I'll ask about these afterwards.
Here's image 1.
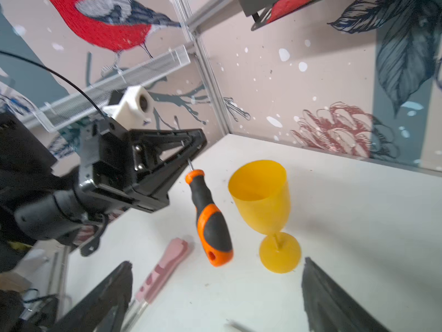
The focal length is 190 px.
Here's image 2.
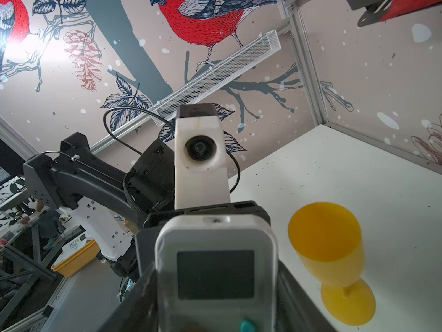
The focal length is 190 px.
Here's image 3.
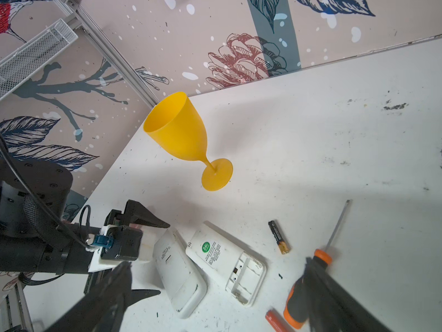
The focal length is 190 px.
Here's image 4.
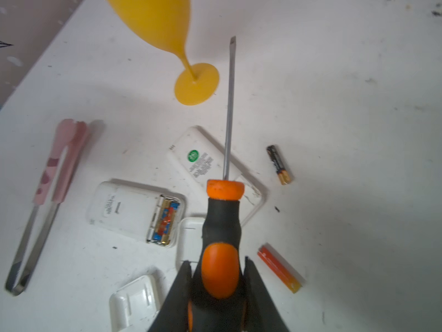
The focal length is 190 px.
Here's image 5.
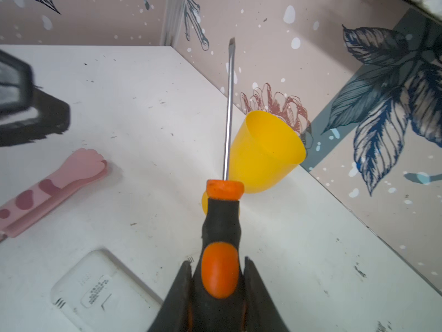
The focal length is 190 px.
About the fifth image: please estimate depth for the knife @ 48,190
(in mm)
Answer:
Roughly 214 mm.
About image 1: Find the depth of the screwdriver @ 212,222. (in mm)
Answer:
Roughly 152 mm.
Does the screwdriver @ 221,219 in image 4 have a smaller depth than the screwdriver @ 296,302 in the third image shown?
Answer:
Yes.
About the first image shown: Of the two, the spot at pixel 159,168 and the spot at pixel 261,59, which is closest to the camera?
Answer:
The spot at pixel 159,168.
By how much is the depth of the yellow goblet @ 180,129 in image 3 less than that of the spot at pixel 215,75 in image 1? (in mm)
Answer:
489 mm.
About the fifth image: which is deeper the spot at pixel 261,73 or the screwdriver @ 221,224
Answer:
The spot at pixel 261,73.
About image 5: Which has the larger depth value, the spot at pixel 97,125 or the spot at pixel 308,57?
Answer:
The spot at pixel 308,57.
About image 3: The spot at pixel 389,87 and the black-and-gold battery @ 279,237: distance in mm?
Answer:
Roughly 293 mm.
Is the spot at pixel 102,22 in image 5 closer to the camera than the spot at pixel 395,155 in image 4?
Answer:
No.
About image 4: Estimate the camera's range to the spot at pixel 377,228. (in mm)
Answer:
Roughly 168 mm.
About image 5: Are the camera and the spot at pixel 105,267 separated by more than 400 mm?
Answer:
No.
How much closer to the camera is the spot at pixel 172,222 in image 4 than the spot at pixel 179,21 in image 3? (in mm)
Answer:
311 mm.
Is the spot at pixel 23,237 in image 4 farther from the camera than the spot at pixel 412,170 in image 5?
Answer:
No.
